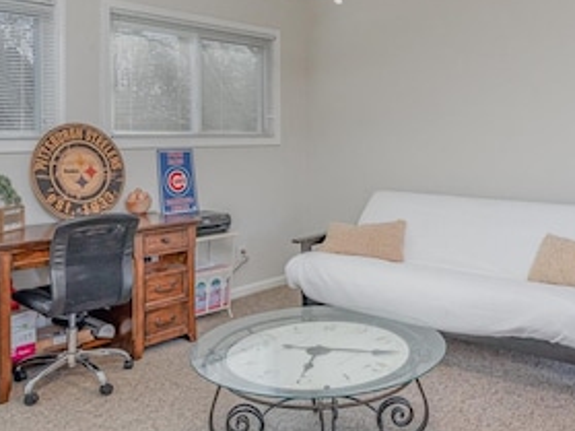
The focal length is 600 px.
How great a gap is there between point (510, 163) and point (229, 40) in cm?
233

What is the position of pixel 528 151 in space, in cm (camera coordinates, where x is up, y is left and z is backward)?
(43, -163, -388)

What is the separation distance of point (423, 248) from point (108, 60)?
93.6 inches

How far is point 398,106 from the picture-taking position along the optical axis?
179 inches

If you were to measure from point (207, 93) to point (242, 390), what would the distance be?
115 inches

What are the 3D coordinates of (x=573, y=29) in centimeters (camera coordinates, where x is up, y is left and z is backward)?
(118, -183, -357)

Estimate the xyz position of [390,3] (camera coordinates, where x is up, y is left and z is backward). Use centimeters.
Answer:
(167, -81, -450)

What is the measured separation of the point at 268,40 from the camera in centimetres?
488

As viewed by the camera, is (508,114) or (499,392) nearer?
(499,392)

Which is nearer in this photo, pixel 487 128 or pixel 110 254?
pixel 110 254

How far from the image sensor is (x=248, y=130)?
4919 millimetres

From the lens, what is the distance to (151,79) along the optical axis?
167 inches

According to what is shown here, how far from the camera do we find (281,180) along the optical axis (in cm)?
506

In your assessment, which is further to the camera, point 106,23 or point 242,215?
point 242,215

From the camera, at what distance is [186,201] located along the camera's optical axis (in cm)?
436

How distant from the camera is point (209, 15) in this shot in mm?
4415

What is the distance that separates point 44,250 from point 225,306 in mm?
1551

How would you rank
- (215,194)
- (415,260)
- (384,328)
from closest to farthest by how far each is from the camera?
(384,328)
(415,260)
(215,194)

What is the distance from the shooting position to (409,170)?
455 cm

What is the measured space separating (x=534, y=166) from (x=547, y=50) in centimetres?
77

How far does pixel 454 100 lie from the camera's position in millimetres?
4215

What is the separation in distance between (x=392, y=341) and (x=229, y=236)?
209 centimetres

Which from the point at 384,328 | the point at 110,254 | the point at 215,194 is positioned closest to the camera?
the point at 384,328
